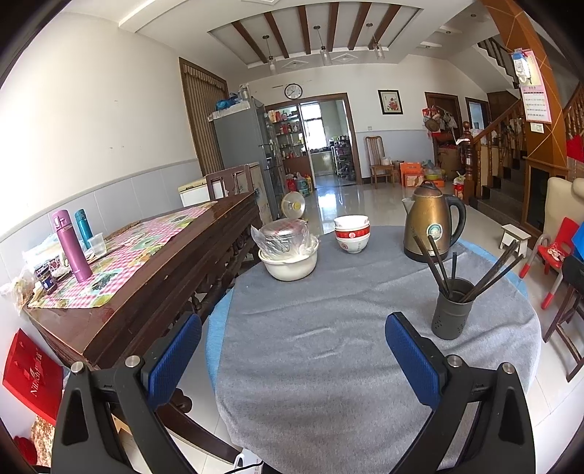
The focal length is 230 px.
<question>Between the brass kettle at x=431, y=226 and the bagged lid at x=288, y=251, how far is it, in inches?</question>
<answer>16.3 inches</answer>
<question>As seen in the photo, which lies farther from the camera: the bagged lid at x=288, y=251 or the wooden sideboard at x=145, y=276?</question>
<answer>The bagged lid</answer>
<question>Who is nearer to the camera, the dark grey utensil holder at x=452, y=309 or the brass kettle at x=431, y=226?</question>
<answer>The dark grey utensil holder</answer>
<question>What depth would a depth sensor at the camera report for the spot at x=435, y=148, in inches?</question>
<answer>154.7 inches</answer>
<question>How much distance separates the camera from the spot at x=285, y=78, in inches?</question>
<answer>144.9 inches</answer>
